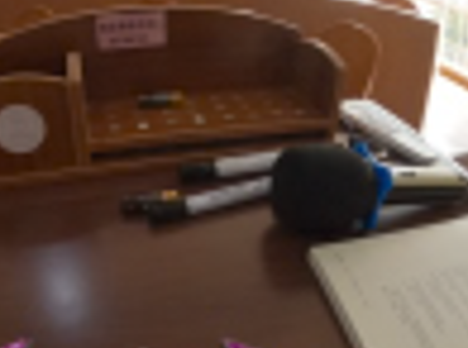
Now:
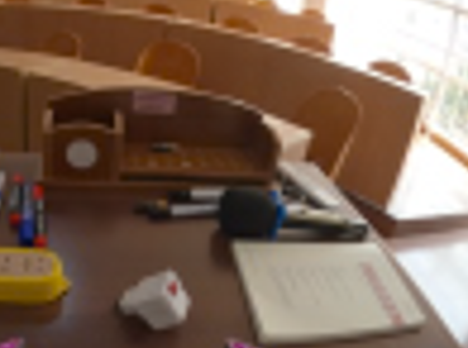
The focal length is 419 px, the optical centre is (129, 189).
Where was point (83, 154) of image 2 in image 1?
[23, 129]
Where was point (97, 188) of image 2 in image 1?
[57, 181]
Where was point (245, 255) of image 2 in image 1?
[338, 270]
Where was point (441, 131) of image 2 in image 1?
[449, 62]
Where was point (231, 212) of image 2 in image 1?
[293, 191]
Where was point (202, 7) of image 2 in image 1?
out of view
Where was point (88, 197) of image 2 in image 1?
[40, 200]
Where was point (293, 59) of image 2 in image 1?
out of view
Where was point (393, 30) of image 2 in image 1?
out of view
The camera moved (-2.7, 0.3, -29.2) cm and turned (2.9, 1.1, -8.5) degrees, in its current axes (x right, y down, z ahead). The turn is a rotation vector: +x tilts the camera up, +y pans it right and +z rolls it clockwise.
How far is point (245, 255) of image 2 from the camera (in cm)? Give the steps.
Same point in image 1: (338, 270)
Lens distortion: too large to triangulate
Estimated depth ≈ 56.0 cm
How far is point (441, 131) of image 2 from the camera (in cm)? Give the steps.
Same point in image 1: (449, 62)
Lens distortion: too large to triangulate
Estimated depth ≈ 377.2 cm
